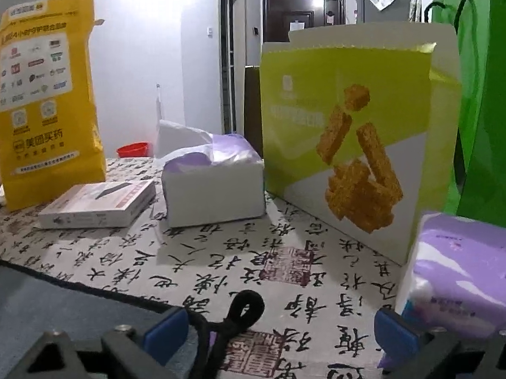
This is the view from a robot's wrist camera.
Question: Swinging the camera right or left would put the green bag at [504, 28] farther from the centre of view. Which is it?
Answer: left

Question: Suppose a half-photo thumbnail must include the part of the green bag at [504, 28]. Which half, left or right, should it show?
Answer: right

